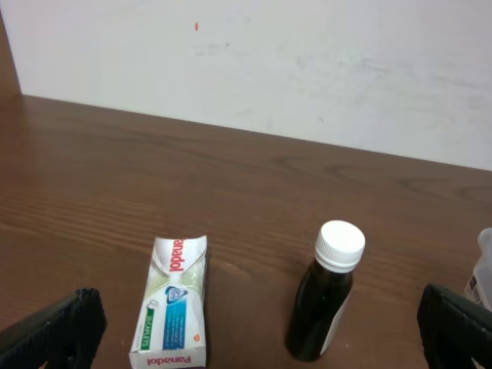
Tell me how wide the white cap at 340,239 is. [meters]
0.028
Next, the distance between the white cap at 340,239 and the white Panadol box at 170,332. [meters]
0.135
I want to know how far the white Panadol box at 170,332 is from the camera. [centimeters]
23.3
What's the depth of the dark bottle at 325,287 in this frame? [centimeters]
22.0
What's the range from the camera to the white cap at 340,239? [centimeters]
21.3
